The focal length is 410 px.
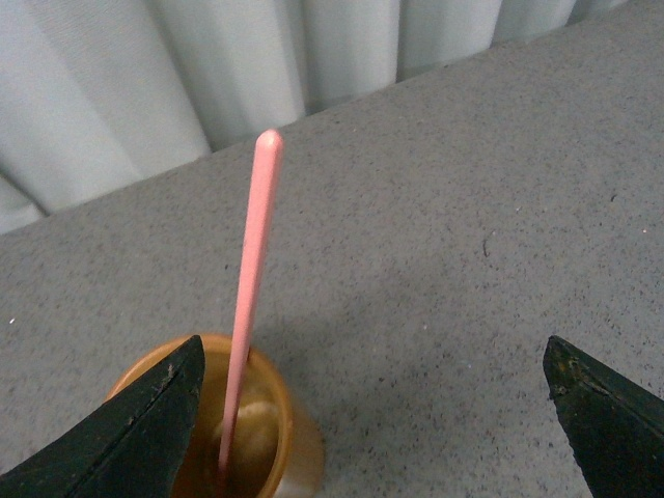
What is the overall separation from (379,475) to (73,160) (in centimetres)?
36.4

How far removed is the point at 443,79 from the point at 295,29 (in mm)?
170

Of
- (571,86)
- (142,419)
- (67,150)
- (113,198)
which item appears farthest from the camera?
(571,86)

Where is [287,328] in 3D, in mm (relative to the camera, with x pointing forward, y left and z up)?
(314, 34, -57)

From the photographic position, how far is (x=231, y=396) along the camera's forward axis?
0.17 metres

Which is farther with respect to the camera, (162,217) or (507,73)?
(507,73)

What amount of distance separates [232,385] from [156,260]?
0.22 m

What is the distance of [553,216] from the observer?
1.142ft

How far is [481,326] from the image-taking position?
0.30 metres

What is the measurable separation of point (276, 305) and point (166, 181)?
179mm

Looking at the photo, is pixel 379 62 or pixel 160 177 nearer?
pixel 160 177

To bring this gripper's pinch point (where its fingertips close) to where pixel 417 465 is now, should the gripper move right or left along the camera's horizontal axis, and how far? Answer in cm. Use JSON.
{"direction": "right", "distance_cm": 4.6}

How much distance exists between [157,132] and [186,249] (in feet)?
0.37

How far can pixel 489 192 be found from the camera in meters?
0.37

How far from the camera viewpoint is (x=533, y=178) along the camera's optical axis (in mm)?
371

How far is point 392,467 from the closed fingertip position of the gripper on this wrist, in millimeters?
199

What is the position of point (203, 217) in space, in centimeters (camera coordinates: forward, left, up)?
(37.4, 11.6, 3.3)

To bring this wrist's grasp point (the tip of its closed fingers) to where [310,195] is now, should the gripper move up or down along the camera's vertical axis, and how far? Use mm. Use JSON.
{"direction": "up", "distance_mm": 76}

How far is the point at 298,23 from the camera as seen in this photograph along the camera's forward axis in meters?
0.39

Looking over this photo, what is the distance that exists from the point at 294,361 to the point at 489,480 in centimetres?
14.7

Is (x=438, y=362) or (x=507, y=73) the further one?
(x=507, y=73)

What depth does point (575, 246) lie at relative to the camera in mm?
332

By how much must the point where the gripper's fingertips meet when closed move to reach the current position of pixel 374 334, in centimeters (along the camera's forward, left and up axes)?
(20.6, -2.3, -3.7)

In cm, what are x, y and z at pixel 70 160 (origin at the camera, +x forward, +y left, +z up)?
(36.9, 23.6, 8.5)

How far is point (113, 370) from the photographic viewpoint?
0.31 m

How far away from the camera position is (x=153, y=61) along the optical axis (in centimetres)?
33.2

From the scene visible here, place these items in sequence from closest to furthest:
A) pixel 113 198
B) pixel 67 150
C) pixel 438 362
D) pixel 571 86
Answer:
pixel 438 362
pixel 67 150
pixel 113 198
pixel 571 86
